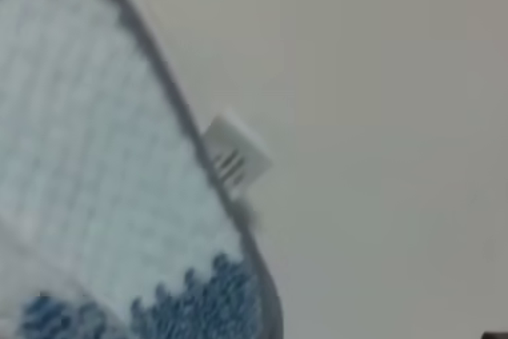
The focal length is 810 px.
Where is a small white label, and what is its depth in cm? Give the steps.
Location: (234, 156)
Edge pixels: (212, 122), (255, 180)
Size in pixels = sqrt((255 - 212)**2 + (180 - 122)**2) = 72 px
True size ~ 2.0 cm
Distance from the camera = focal length * true size / size in pixels = 810 * 2.0 / 72 = 22.5 cm
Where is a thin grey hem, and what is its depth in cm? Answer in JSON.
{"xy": [171, 96], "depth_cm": 21.7}
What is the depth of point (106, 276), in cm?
20.6
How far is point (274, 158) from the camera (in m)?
0.241
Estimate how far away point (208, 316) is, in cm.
21.1
